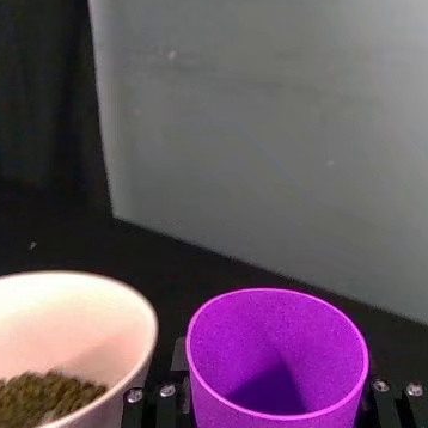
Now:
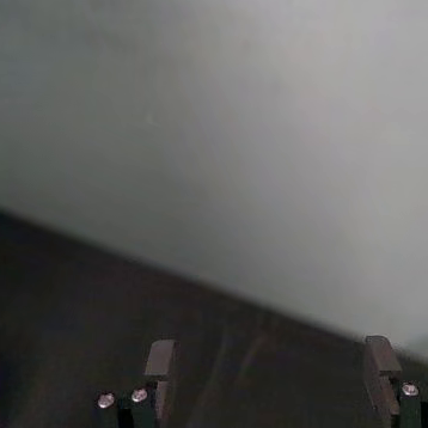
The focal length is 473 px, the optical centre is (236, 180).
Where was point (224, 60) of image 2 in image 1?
[410, 98]
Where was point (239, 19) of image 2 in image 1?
[426, 56]
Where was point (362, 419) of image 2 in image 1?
out of view
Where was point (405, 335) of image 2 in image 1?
out of view
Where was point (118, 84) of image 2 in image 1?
[299, 131]
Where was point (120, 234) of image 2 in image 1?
[299, 280]
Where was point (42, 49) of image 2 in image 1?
[225, 104]
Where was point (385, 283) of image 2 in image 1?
out of view
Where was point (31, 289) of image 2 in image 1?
hidden
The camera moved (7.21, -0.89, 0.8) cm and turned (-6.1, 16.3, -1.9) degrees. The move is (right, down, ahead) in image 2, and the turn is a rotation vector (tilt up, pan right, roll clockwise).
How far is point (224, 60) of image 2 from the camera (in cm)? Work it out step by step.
In image 1: (410, 98)
Lens distortion: small
With the camera's turn undone = (410, 98) rotated by (6.1, -16.3, 1.9) degrees = (274, 55)
Disparity in x = 274 - 224 = 50 px
Pixels from centre = 274 - 236 = 38 px
Depth = (focal length · move right - pixels from centre · move ahead) / disparity = (473 · 7.21 - 38 · 0.8) / 50 = (3410.33 - 30.4) / 50 = 3379.93 / 50 = 67.6 cm
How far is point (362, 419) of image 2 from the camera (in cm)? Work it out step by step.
In image 1: out of view, so can't triangulate
Estimated depth ≈ 31.9 cm
